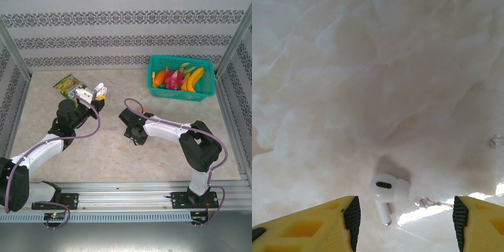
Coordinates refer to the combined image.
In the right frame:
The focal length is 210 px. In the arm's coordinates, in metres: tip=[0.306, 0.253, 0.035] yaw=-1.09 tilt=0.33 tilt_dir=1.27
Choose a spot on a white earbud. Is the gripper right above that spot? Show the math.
White earbud: at (386, 191)
Where the gripper would land: (417, 180)
Error right in the picture ≈ -0.018 m
Error up in the picture ≈ -0.008 m
Picture right, in the arm's axes = (cos(yaw), sin(yaw)) = (cos(-1.09), sin(-1.09)) = (0.462, -0.887)
Picture up, in the arm's axes = (-sin(yaw), cos(yaw)) = (0.887, 0.462)
Move = error right * picture right + error up * picture up = -0.018 * (0.462, -0.887) + (-0.008) * (0.887, 0.462) = (-0.015, 0.012) m
New position = tip + move = (0.306, 0.253) + (-0.015, 0.012) = (0.291, 0.265) m
Length of the move = sqrt((-0.015)^2 + 0.012^2) = 0.019 m
Lined up (within 0.02 m)? 0.019 < 0.02, so yes
